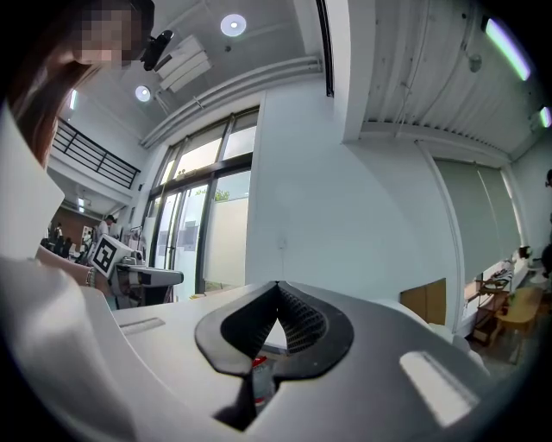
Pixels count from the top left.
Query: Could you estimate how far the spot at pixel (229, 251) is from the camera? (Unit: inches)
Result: 69in.
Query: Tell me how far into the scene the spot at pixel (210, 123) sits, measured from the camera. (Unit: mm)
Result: 3498mm.
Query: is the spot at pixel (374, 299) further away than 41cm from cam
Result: Yes.
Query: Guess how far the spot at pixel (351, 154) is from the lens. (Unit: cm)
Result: 133cm.
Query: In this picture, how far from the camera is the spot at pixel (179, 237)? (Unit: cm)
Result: 216cm.
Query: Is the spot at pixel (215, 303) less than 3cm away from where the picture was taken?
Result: No.
